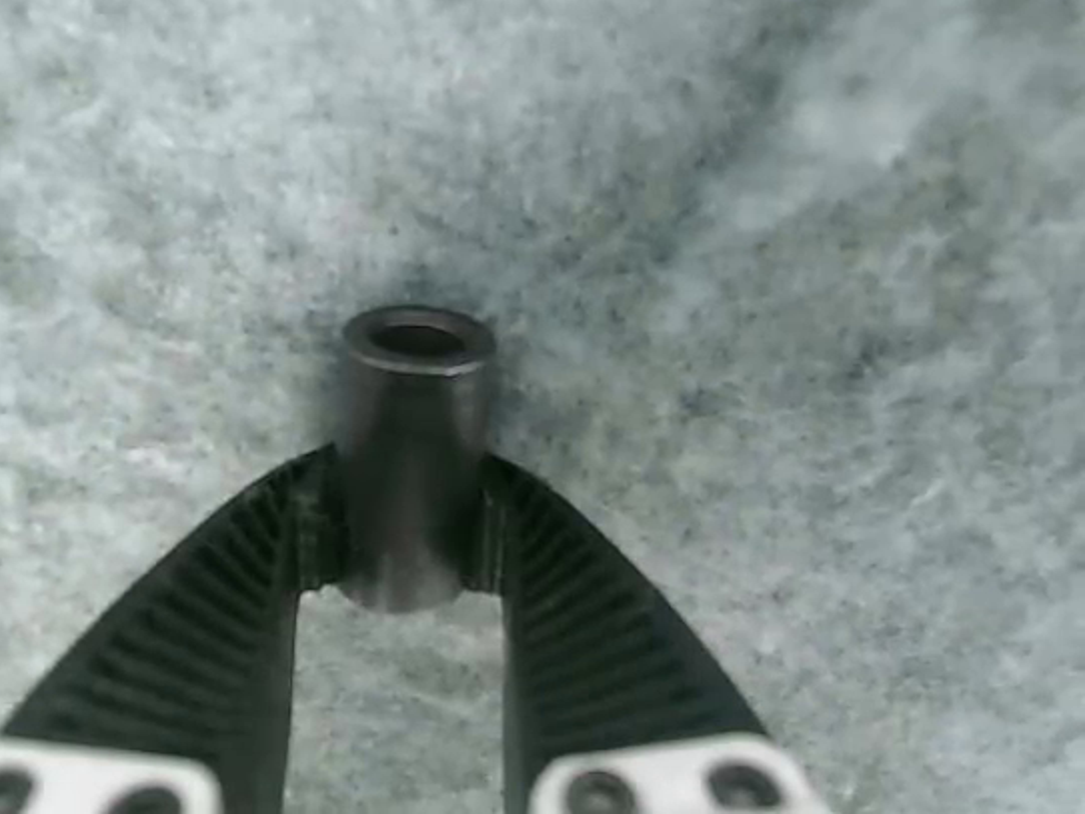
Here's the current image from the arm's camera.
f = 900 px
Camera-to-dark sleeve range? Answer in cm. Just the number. 10.1
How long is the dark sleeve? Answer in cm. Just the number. 3.9
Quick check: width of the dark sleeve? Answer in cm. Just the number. 1.7
